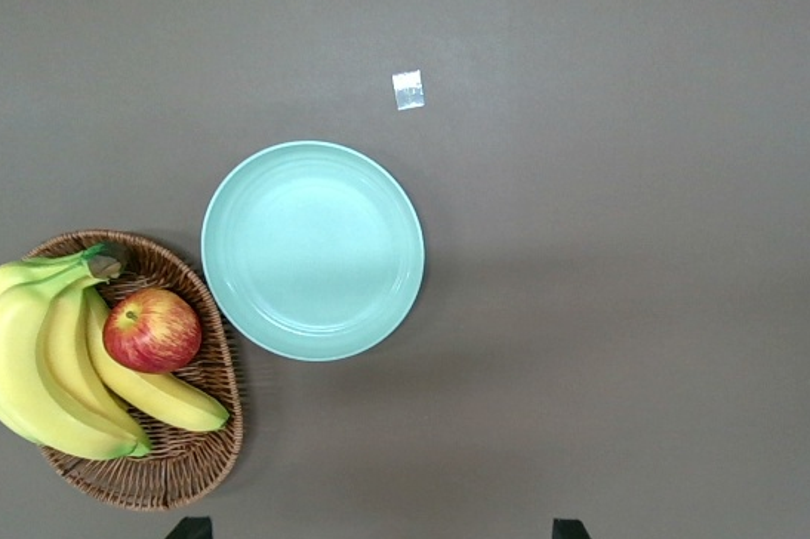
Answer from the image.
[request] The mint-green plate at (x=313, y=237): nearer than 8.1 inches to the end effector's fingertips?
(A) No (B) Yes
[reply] (A)
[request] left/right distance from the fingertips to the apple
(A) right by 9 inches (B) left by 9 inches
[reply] (B)
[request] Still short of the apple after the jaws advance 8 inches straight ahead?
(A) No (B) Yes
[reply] (B)
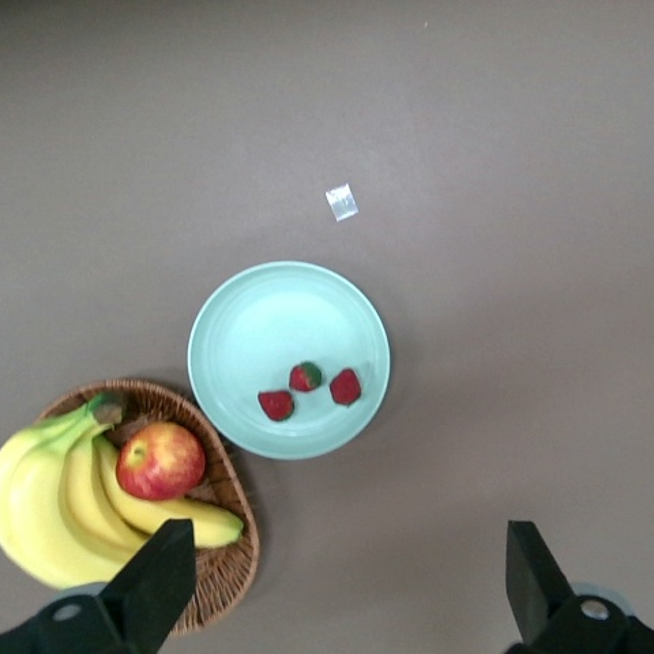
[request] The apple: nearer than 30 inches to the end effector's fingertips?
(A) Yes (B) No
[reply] (A)
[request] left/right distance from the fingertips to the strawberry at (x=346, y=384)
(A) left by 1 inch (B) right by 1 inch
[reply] (A)
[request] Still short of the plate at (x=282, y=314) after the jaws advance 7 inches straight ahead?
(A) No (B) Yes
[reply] (B)
